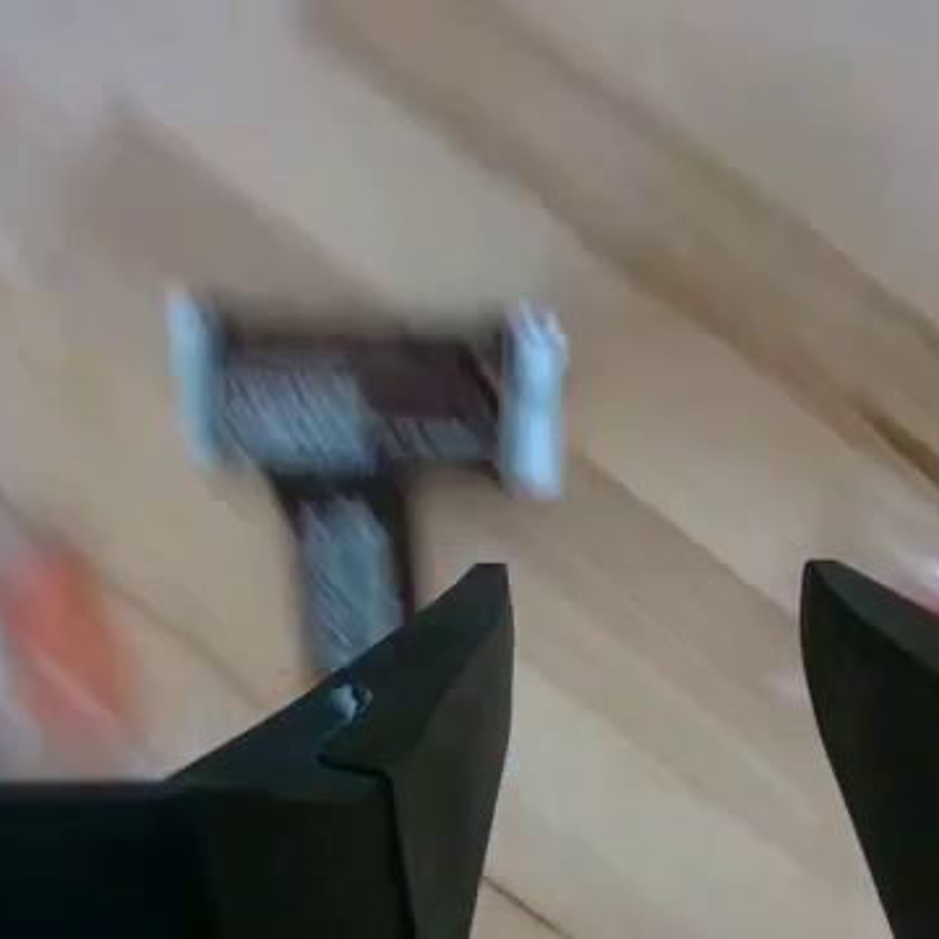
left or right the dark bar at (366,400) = left
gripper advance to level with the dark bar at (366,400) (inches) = 2.2
